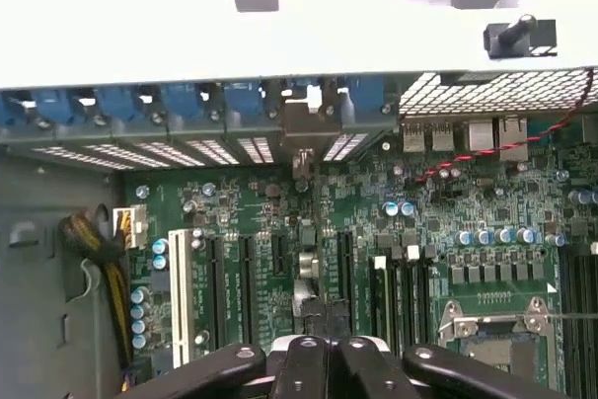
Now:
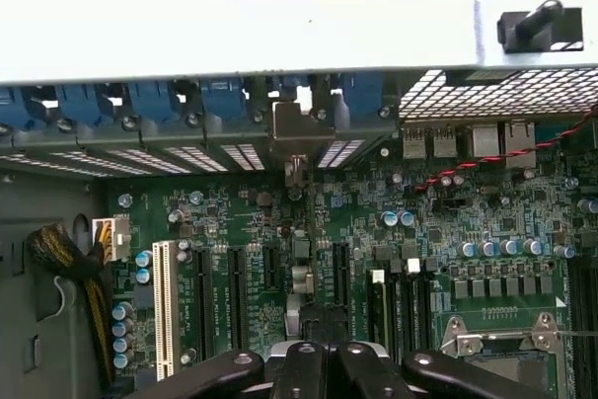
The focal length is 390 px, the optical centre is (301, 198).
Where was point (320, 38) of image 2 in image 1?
[331, 45]
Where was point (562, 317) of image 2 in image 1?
[553, 302]
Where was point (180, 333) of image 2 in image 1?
[194, 316]
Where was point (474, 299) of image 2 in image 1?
[470, 285]
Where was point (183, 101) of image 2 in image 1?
[206, 99]
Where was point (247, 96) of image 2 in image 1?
[263, 94]
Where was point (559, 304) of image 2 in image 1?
[550, 290]
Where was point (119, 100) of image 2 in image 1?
[150, 98]
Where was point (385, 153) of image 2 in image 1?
[386, 147]
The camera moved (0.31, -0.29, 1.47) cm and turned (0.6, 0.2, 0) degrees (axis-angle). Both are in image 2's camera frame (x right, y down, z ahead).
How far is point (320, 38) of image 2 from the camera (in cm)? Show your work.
Match in image 1: (331, 45)
Lens distortion: small
With the camera's turn undone = (331, 45) rotated by (-0.6, -0.2, 0) degrees = (330, 50)
Disparity in y = 50 - 38 = 12 px
Pixels from centre = 50 - 198 = -148 px
Depth = (focal length * move down - pixels from centre * move ahead) / disparity = (390 * (-0.29) - (-148) * 1.47) / 12 = (-113.1 - (-217.56)) / 12 = 104.46 / 12 = 8.7 cm
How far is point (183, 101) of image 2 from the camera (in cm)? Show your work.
Match in image 1: (206, 99)
Lens distortion: small
With the camera's turn undone = (206, 99) rotated by (-0.6, -0.2, 0) degrees = (205, 103)
Disparity in x = 205 - 183 = 22 px
Pixels from centre = 205 - 301 = -96 px
Depth = (focal length * move right - pixels from centre * move ahead) / disparity = (390 * 0.31 - (-96) * 1.47) / 22 = (120.9 - (-141.12)) / 22 = 262.02 / 22 = 11.9 cm
